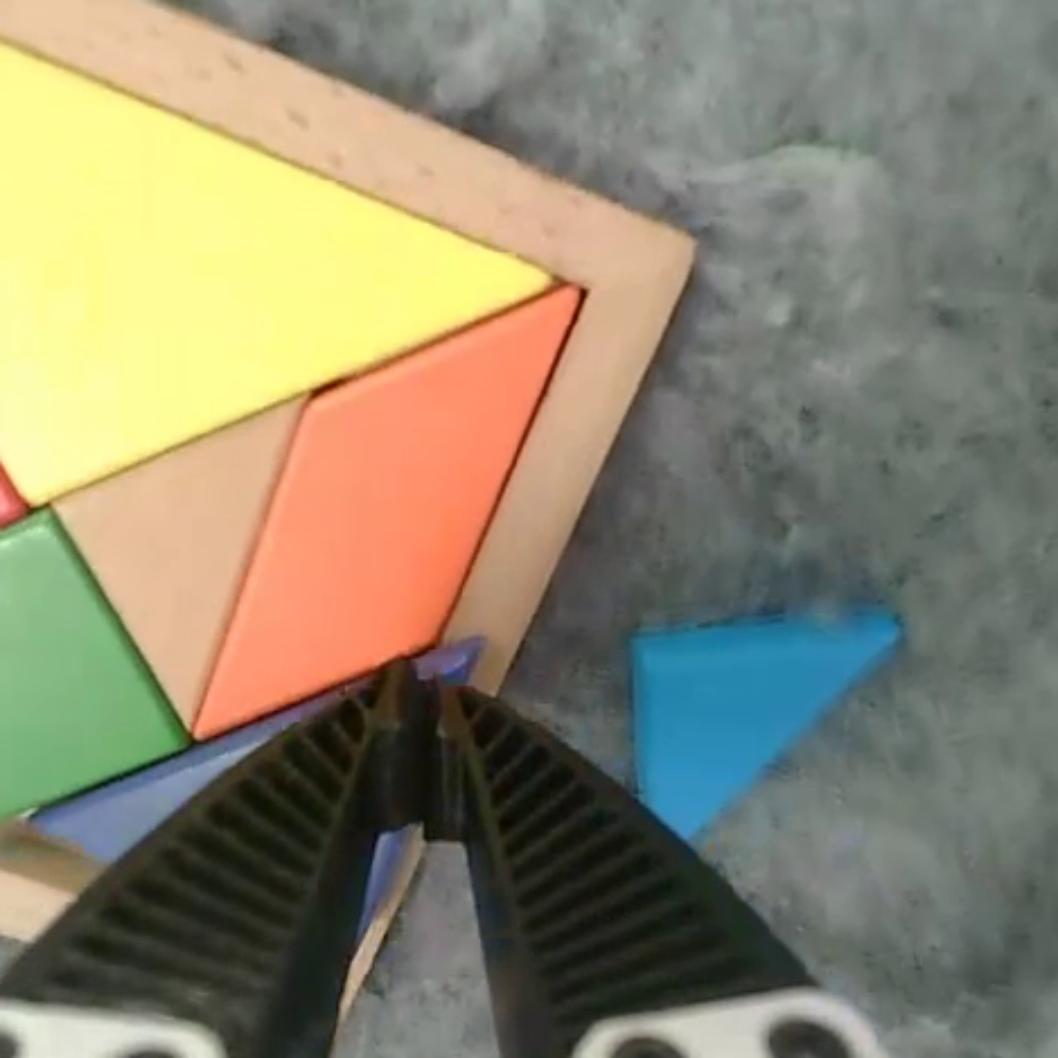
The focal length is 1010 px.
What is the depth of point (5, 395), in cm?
12.3
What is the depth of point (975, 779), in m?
0.15
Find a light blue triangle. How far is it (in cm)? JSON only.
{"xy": [723, 693], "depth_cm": 13.7}
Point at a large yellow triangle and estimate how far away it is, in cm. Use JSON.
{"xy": [122, 280], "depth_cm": 12.0}
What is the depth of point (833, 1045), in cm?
7.5
